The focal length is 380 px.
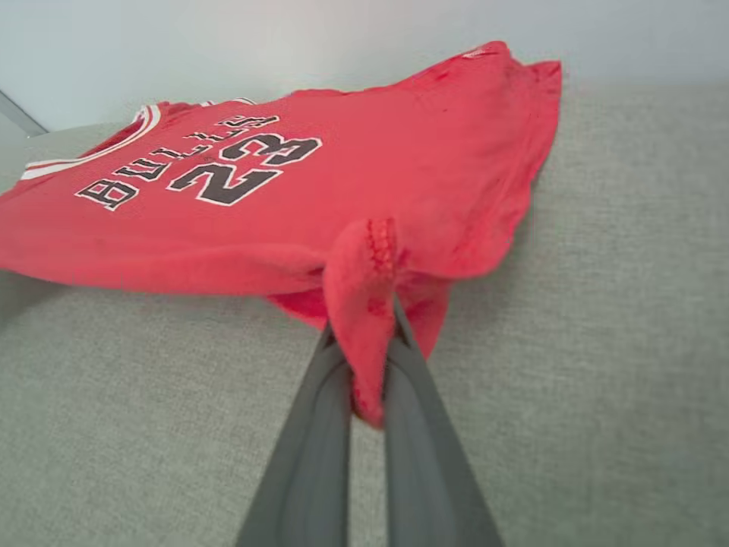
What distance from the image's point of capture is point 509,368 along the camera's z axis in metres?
0.150

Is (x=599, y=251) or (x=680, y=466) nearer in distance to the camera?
(x=680, y=466)

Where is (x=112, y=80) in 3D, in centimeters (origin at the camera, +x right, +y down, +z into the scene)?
(-40.5, -30.9, 57.6)

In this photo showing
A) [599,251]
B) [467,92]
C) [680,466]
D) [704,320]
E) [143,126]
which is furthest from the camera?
[143,126]

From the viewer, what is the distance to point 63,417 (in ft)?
0.628

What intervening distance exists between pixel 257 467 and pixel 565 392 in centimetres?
12.7

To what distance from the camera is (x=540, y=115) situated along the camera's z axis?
250mm

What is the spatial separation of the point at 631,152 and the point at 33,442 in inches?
14.26

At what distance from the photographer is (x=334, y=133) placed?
0.901ft

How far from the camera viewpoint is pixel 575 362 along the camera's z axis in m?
0.146

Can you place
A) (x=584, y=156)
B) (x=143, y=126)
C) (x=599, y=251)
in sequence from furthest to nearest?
(x=143, y=126) → (x=584, y=156) → (x=599, y=251)

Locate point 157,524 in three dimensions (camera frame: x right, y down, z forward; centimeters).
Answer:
(-8.7, 10.5, 15.1)

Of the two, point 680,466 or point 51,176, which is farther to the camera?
point 51,176

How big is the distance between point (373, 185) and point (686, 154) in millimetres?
169

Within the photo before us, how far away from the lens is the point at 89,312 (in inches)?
9.07

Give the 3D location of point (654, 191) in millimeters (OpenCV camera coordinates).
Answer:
(146, -41, 184)

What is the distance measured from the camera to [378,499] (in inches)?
5.38

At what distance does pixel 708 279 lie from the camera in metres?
0.152

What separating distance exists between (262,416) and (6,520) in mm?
144

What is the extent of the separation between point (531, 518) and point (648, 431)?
0.052 meters

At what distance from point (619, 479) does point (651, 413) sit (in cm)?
2.7

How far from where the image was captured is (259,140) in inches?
11.49
